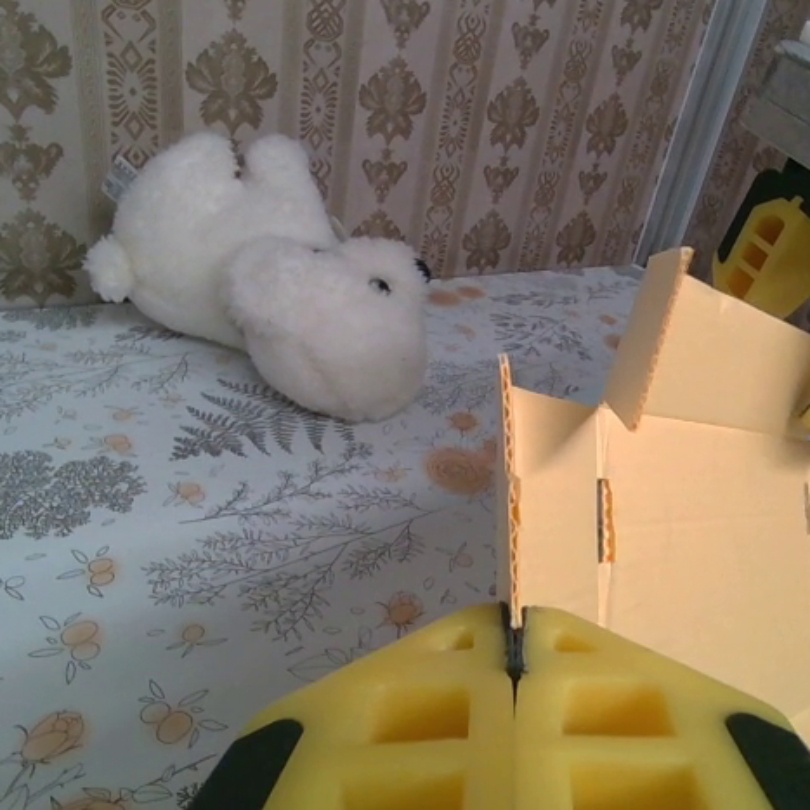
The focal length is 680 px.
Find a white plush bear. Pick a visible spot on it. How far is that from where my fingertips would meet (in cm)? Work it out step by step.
Where the fingertips would meet: at (513, 642), depth ≈ 9.4 cm
White plush bear: at (229, 255), depth ≈ 40.9 cm
Forward = object depth - fingertip depth = 40.9 - 9.4 = 31.5 cm
Right of the fingertips ≈ -16.6 cm
Down from the fingertips ≈ -11.9 cm
Total distance = √(forward² + right² + down²) = √(31.5² + (-16.6)² + (-11.9)²) = 37.5 cm
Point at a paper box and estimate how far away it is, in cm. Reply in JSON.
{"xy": [796, 566], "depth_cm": 22.4}
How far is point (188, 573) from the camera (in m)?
0.31
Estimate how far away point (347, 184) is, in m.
0.61
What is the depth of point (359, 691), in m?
0.07
